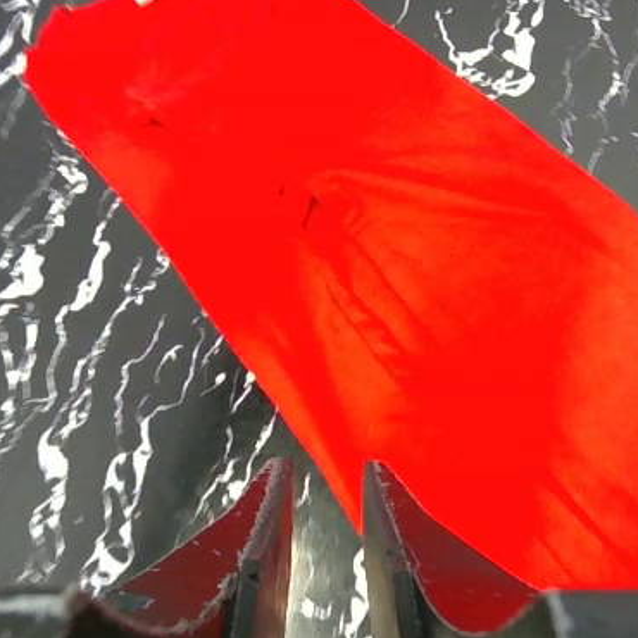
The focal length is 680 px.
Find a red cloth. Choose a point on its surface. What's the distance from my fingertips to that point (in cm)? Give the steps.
Where the fingertips would meet: at (324, 478), depth ≈ 14.9 cm
Red cloth: at (454, 312), depth ≈ 39.0 cm
Forward = object depth − fingertip depth = 39.0 − 14.9 = 24.1 cm
Right of the fingertips ≈ 7.2 cm
Down from the fingertips ≈ -6.4 cm
Straight-line distance = √(forward² + right² + down²) = √(24.1² + 7.2² + (-6.4)²) = 26.0 cm
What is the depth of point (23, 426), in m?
0.441
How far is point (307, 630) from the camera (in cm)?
36.5
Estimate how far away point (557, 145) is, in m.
0.411
